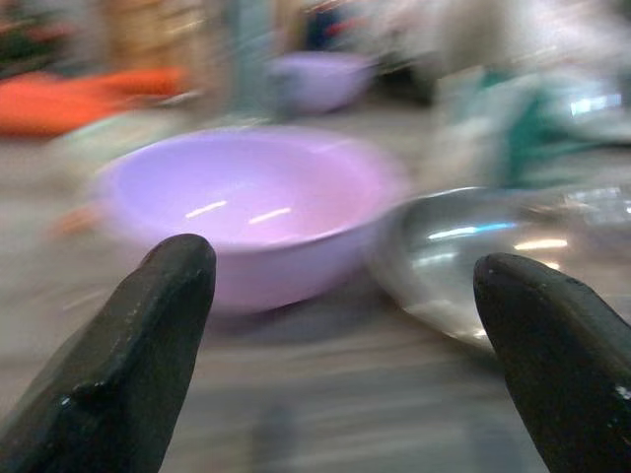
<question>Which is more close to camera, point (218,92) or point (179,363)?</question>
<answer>Closer: point (179,363)</answer>
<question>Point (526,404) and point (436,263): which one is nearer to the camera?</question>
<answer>Point (526,404) sits closer.</answer>
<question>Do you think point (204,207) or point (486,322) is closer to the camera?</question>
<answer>Point (486,322).</answer>
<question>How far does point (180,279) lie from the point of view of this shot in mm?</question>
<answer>Estimated at 77 mm.</answer>
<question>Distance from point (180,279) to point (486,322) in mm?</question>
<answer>Looks like 70 mm.</answer>
